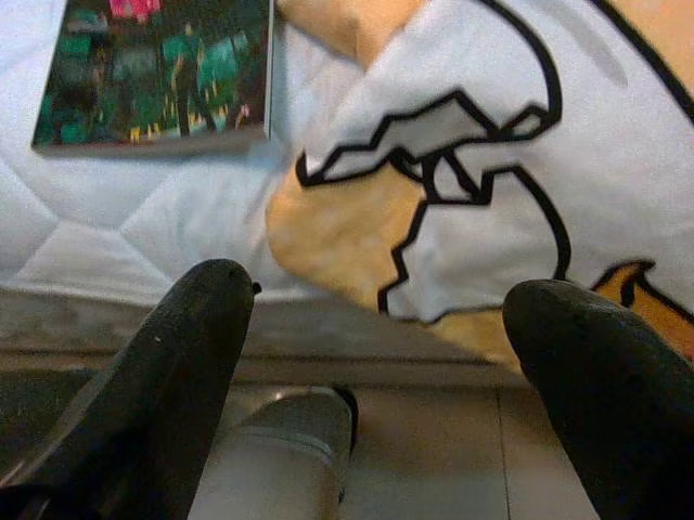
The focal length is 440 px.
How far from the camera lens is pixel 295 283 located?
0.302 metres

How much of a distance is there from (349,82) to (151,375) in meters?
0.233

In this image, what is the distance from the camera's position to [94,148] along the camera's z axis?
10.34 inches

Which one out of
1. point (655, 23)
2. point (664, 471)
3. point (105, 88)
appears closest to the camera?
point (664, 471)

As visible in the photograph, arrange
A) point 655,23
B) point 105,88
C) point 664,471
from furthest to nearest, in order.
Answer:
point 105,88
point 655,23
point 664,471

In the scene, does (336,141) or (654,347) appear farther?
(336,141)

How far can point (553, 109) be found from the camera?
20.6cm

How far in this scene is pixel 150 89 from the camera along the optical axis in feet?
0.861

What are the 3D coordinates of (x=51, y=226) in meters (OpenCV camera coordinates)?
(-0.189, -0.023, 0.288)

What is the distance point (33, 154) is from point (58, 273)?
0.082m

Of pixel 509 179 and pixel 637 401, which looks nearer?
pixel 637 401

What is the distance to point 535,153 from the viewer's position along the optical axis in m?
0.215

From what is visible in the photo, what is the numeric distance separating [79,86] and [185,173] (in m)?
0.086

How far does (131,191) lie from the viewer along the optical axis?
27.6cm

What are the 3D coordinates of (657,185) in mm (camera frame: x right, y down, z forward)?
(150, -37, 210)

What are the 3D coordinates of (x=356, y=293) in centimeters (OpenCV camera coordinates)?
(0.8, 2.0, 28.1)

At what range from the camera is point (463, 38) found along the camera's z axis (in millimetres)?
209

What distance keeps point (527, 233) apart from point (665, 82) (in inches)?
3.56

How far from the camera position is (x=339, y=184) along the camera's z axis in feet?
0.796

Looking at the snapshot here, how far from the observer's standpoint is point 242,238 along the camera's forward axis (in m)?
0.282

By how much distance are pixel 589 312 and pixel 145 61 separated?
11.16 inches

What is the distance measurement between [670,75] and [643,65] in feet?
0.041
